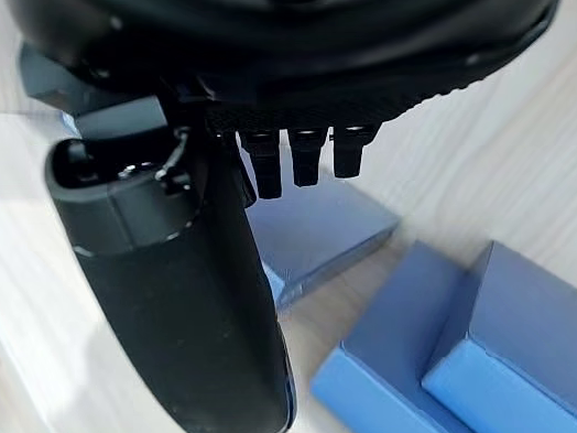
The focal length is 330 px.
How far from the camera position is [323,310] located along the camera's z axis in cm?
24.6

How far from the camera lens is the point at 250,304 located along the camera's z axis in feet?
0.22

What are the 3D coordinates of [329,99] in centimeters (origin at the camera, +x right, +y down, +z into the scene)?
(0.8, -2.3, 6.4)

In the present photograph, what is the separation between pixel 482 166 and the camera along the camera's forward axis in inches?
11.36

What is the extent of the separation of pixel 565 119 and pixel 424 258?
14.5cm

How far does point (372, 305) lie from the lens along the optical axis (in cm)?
20.6

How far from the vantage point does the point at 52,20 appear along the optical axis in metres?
0.05

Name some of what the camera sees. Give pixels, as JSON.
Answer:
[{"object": "folder", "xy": [324, 225]}]

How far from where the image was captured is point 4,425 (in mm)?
387

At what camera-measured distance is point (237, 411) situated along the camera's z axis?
2.91 inches

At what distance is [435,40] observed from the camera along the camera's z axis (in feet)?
0.16

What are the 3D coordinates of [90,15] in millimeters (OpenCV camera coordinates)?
(-28, -29, 45)

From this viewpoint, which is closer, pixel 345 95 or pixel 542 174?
pixel 345 95

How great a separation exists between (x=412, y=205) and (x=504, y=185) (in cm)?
7.6

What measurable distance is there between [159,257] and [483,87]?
0.30 metres

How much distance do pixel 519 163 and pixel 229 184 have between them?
291mm

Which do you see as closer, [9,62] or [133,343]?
[133,343]

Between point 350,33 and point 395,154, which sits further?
point 395,154
